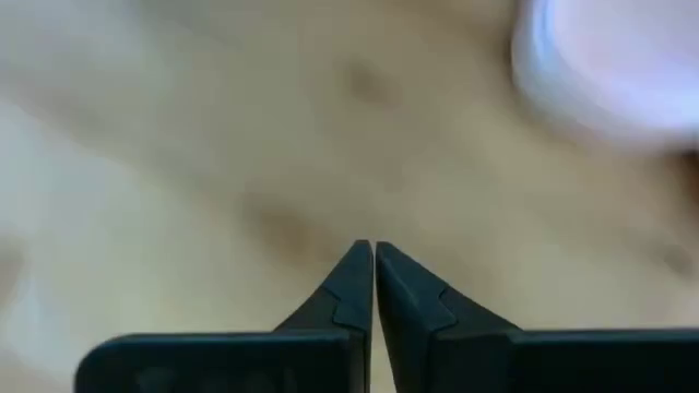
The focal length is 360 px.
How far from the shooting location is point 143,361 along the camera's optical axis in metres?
0.034

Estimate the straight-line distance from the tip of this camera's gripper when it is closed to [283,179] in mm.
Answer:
76

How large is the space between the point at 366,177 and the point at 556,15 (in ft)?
0.338

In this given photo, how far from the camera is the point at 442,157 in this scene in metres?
0.171

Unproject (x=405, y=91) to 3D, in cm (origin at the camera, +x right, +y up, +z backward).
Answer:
(2.7, 5.1, -16.9)

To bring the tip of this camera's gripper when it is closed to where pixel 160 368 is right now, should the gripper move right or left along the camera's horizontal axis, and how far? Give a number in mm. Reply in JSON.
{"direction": "left", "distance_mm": 29}

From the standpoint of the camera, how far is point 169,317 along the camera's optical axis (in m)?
0.160

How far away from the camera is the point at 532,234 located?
174mm

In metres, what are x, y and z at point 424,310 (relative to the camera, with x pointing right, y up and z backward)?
(0.014, -0.021, -0.065)

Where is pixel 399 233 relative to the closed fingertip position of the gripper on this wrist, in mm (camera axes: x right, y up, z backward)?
(14, 2, -62)

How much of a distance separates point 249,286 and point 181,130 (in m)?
0.079

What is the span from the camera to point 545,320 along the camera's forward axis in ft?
0.573

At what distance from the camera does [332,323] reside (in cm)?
5.9

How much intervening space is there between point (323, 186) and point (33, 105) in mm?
134

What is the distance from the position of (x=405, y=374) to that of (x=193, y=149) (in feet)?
0.448

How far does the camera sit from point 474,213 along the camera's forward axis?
0.566 feet

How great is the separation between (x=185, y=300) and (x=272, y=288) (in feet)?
0.130

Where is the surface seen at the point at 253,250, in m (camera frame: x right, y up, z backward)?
(-0.044, -0.025, -0.165)

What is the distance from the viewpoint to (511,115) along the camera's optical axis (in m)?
0.171

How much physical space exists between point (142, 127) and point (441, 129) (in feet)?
0.459

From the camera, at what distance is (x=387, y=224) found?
17.0 cm

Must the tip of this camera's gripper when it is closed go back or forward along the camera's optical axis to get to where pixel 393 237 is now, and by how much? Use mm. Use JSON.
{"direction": "forward", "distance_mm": 62}
